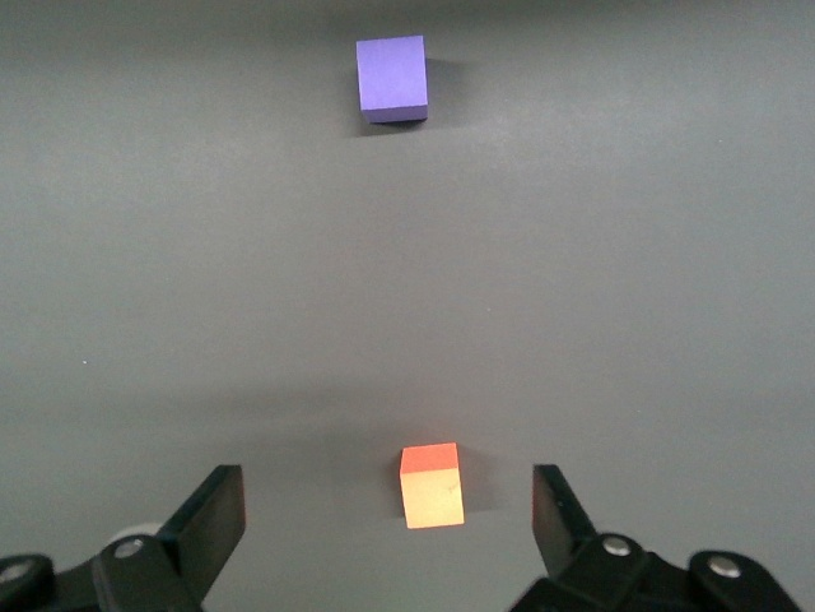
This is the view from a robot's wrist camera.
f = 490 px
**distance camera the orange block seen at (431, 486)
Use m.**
0.511m or so.

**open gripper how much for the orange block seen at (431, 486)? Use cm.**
Maybe 6.5cm.

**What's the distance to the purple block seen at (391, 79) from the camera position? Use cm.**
That's 44.4cm.

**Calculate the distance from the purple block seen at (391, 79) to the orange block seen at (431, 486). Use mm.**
399mm

